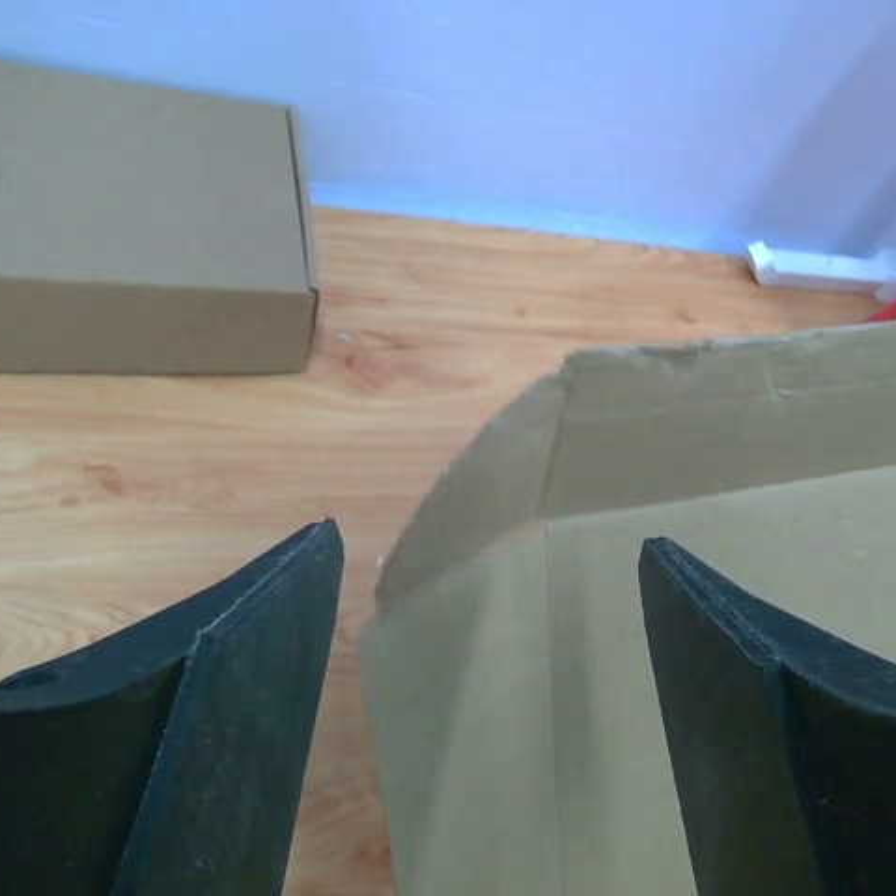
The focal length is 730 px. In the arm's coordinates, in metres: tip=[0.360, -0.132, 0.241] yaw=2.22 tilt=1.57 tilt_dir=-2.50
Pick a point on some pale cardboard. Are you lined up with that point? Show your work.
Pale cardboard: at (876, 475)
Where the gripper would land if lowered straight down: (337, 810)
Gap right in the image ≈ 0.130 m
Gap up in the image ≈ 0.060 m
Image right, in the arm's axes = (cos(yaw), sin(yaw)) = (cos(2.22), sin(2.22)) = (-0.605, 0.797)
Image up, in the arm's axes = (-sin(yaw), cos(yaw)) = (-0.797, -0.605)
Move = gap right × image right + gap up × image up = 0.130 × (-0.605, 0.797) + 0.060 × (-0.797, -0.605) = (-0.126, 0.067) m
Goal = tip + move = (0.360, -0.132) + (-0.126, 0.067) = (0.234, -0.065) m
Length of the move = √((-0.126)² + 0.067²) = 0.143 m
Lined up (within 0.02 m)? 0.143 ≥ 0.02, so no
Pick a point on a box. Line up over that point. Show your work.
Box: at (83, 224)
Where the gripper would land if lowered straight down: (337, 810)
Gap right in the image ≈ -0.183 m
Gap up in the image ≈ 0.249 m
Image right, in the arm's axes = (cos(yaw), sin(yaw)) = (cos(2.22), sin(2.22)) = (-0.605, 0.797)
Image up, in the arm's axes = (-sin(yaw), cos(yaw)) = (-0.797, -0.605)
Move = gap right × image right + gap up × image up = -0.183 × (-0.605, 0.797) + 0.249 × (-0.797, -0.605) = (-0.088, -0.296) m
Goal = tip + move = (0.360, -0.132) + (-0.088, -0.296) = (0.272, -0.428) m
Length of the move = √((-0.088)² + (-0.296)²) = 0.309 m
Already lined up (within 0.02 m)? 0.309 ≥ 0.02, so no
